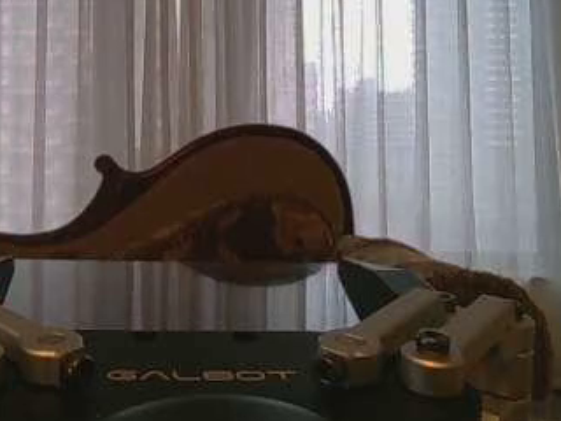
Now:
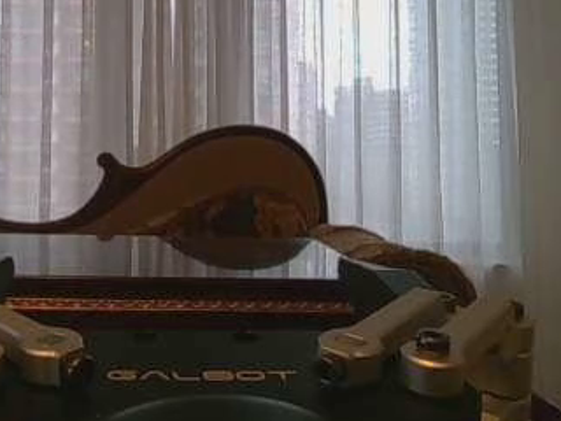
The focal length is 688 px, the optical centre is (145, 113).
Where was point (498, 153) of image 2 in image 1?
[535, 156]
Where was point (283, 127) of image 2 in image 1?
[300, 126]
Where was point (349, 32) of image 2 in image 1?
[371, 24]
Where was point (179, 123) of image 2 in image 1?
[186, 124]
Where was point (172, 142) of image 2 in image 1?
[179, 144]
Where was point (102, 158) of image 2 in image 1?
[100, 162]
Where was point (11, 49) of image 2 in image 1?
[1, 44]
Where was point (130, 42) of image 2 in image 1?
[131, 36]
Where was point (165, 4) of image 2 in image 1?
out of view
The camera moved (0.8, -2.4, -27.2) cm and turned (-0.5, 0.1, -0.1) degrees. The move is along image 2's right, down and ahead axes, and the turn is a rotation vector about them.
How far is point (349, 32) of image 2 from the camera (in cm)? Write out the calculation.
In image 1: (371, 24)
Lens distortion: small
With the camera's turn undone = (371, 24) rotated by (0.5, -0.1, 0.1) degrees = (370, 18)
Disparity in x = 370 - 349 = 21 px
Pixels from centre = 370 - 145 = 225 px
Depth = (focal length * move right - pixels from centre * move ahead) / disparity = (688 * 0.8 - 225 * (-27.2)) / 21 = (550.4 - (-6120)) / 21 = 6670.4 / 21 = 317.6 cm
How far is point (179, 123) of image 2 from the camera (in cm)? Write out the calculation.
In image 1: (186, 124)
Lens distortion: small
With the camera's turn undone = (186, 124) rotated by (0.5, -0.1, 0.1) degrees = (185, 118)
Disparity in x = 185 - 179 = 6 px, too small to triangulate
Depth by eye: about 314.0 cm
